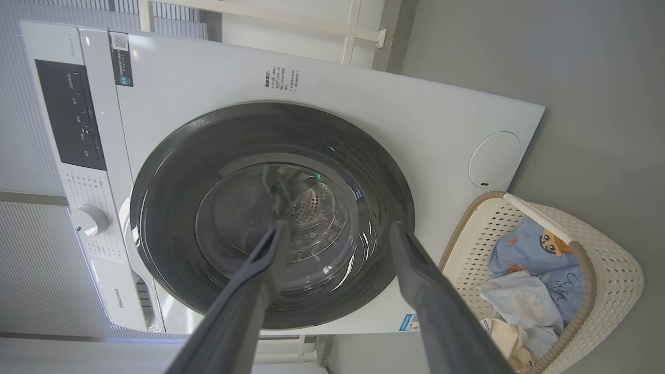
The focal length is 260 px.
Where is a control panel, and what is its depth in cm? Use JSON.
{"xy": [69, 114], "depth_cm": 33.2}
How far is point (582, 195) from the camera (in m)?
0.377
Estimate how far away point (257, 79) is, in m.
0.340
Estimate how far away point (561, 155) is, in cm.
41.5
